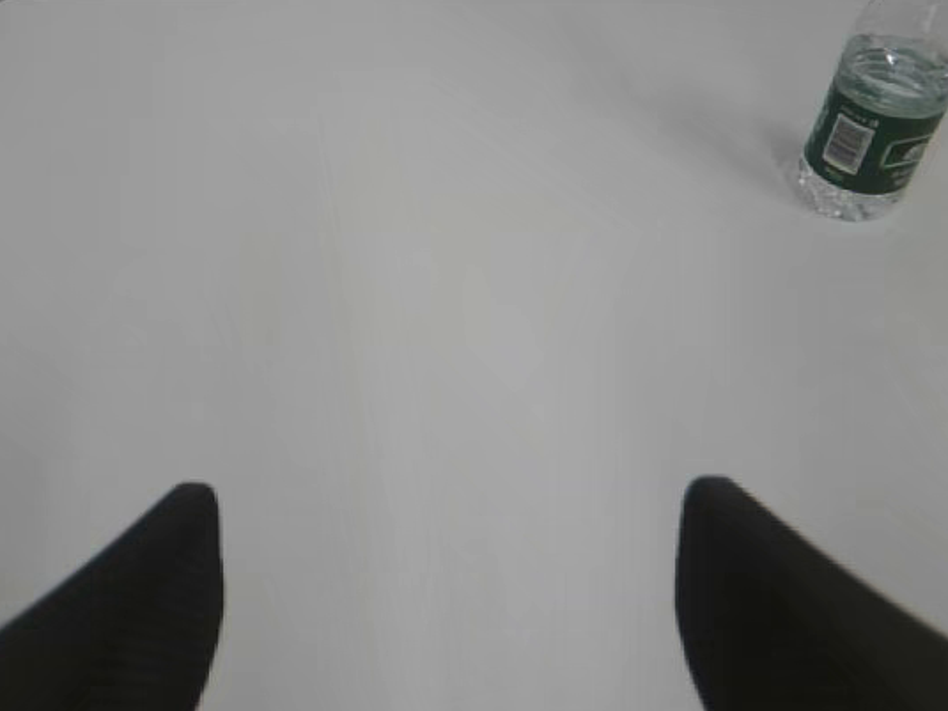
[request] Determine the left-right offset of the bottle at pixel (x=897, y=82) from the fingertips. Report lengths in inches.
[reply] right by 9.2
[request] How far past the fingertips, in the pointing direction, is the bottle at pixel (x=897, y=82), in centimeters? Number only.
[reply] 36.2
